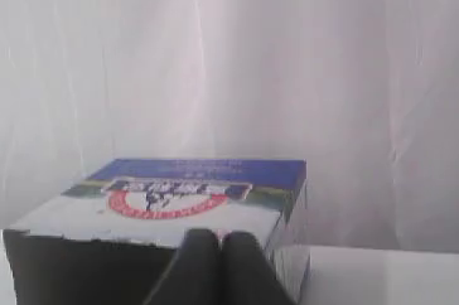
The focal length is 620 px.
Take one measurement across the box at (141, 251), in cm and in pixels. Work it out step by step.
Physical size ≈ 31.1 cm
Opposite edges: (16, 293), (306, 196)
Apparent size = √((306 − 16)² + (293 − 196)²) = 306 px
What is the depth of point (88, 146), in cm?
94.7
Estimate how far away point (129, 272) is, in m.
0.545
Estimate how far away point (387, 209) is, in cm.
83.6
